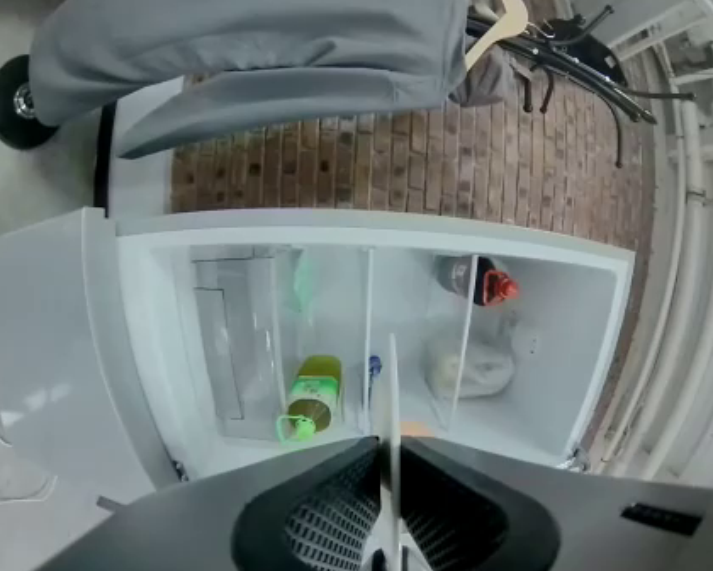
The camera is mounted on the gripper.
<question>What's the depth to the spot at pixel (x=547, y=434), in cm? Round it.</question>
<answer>The spot at pixel (x=547, y=434) sits about 42 cm away.</answer>
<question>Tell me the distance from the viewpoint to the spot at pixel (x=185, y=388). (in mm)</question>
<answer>Looks like 376 mm.</answer>
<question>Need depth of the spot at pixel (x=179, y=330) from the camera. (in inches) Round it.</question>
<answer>I'd estimate 15 in.</answer>
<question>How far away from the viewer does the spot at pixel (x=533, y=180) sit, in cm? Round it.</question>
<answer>Estimated at 82 cm.</answer>
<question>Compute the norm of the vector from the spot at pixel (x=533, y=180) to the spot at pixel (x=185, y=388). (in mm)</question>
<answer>1209 mm</answer>
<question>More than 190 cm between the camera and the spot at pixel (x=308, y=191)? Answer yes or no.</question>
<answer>no</answer>
